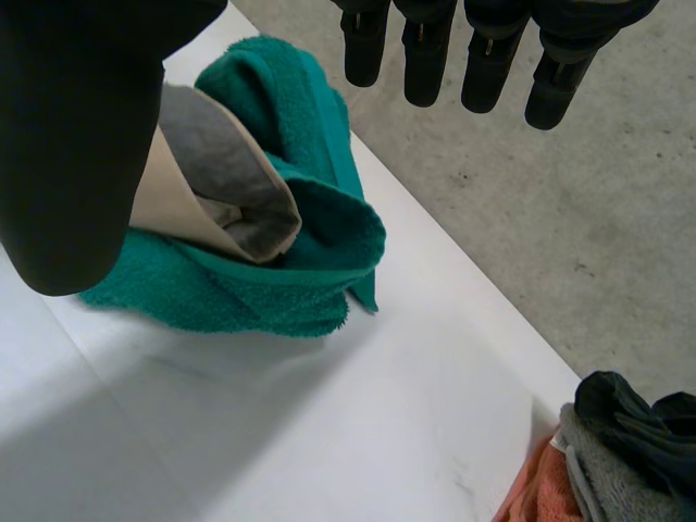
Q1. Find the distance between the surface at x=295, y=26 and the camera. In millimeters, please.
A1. approximately 695 millimeters

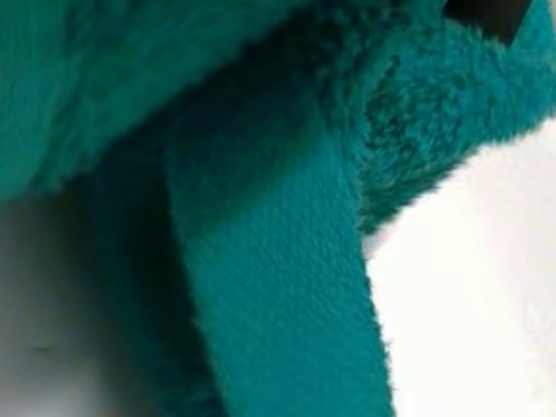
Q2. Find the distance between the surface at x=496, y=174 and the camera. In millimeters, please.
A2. approximately 330 millimeters

